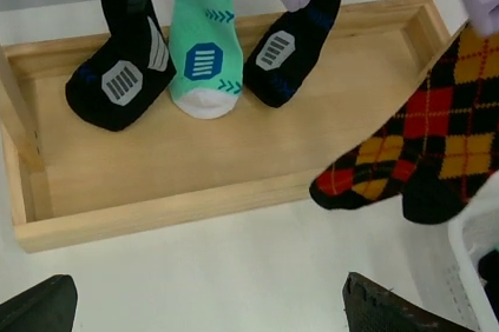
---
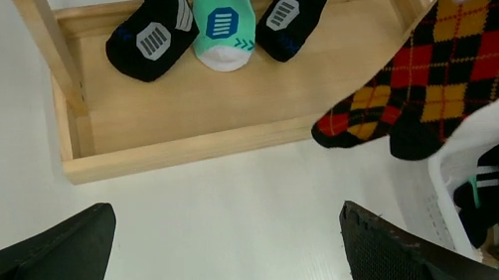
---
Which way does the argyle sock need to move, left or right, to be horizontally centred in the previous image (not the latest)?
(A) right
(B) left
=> B
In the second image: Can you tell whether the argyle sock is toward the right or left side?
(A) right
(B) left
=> A
